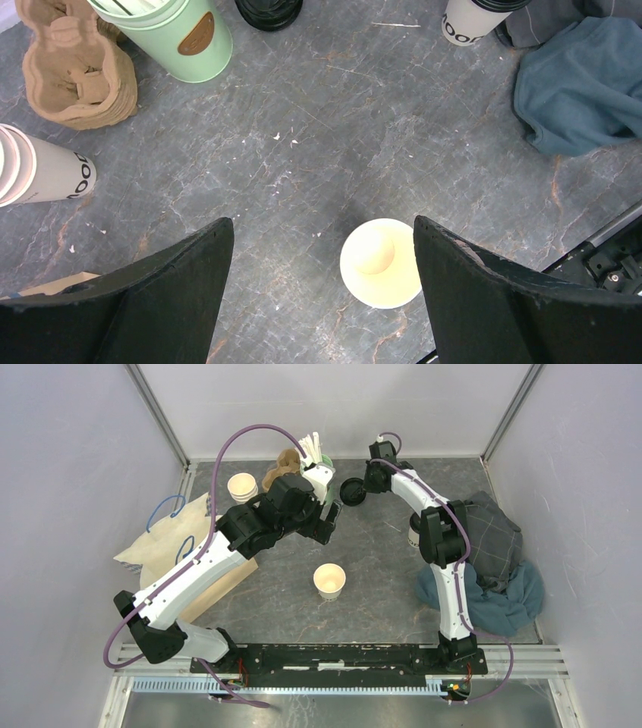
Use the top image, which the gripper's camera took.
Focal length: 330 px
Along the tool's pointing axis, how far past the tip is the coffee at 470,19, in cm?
31.8cm
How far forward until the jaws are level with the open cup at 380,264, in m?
0.091m
